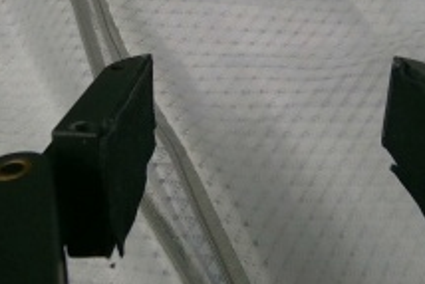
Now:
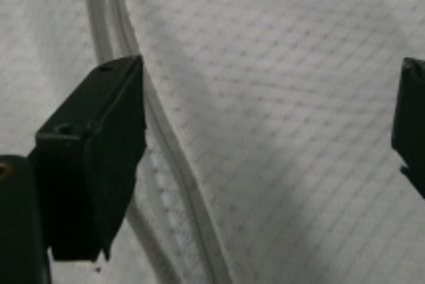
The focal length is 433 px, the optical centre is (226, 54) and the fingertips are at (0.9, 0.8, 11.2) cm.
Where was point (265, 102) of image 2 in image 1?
[241, 80]
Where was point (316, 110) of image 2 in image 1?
[287, 82]
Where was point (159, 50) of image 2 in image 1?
[143, 45]
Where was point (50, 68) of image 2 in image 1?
[46, 75]
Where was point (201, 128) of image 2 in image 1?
[185, 105]
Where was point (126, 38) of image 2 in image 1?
[112, 38]
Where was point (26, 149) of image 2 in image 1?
[39, 147]
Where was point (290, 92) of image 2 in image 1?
[263, 69]
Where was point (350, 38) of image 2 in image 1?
[311, 19]
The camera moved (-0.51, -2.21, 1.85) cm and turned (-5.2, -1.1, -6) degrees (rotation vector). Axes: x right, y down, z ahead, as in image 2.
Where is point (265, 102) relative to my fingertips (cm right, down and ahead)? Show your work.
In image 1: (241, 80)
Lens distortion: small
With the camera's turn undone = (241, 80) rotated by (5.2, 1.1, 6) degrees = (249, 43)
Shift in y = 43 - 102 = -59 px
Pixels from centre = 43 - 54 = -11 px
Depth = (focal length * move down - pixels from centre * move ahead) / shift = (433 * (-2.21) - (-11) * 1.85) / (-59) = (-956.93 - (-20.35)) / (-59) = -936.58 / (-59) = 15.9 cm
Right of the camera = (x - centre x) * depth / focal length = (265 - 226) * 15.9 / 433 = 1.4 cm
Down from the camera = (y - centre y) * depth / focal length = (102 - 54) * 15.9 / 433 = 1.8 cm
Offset = (right, down, depth) - fingertips = (1.4, 1.8, 15.9) - (0.9, 0.8, 11.2) = (0.5, 1.0, 4.7) cm
Between the fingers? no
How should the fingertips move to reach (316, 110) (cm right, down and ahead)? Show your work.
In image 1: (287, 82)
Lens distortion: small
With the camera's turn undone = (287, 82) rotated by (5.2, 1.1, 6) degrees = (294, 49)
Shift in y = 49 - 110 = -61 px
Pixels from centre = 49 - 54 = -5 px
Depth = (focal length * move down - pixels from centre * move ahead) / shift = (433 * (-2.21) - (-5) * 1.85) / (-61) = (-956.93 - (-9.25)) / (-61) = -947.68 / (-61) = 15.5 cm
Right of the camera = (x - centre x) * depth / focal length = (316 - 226) * 15.5 / 433 = 3.2 cm
Down from the camera = (y - centre y) * depth / focal length = (110 - 54) * 15.5 / 433 = 2.0 cm
Offset = (right, down, depth) - fingertips = (3.2, 2.0, 15.5) - (0.9, 0.8, 11.2) = (2.3, 1.2, 4.3) cm
Between the fingers? no
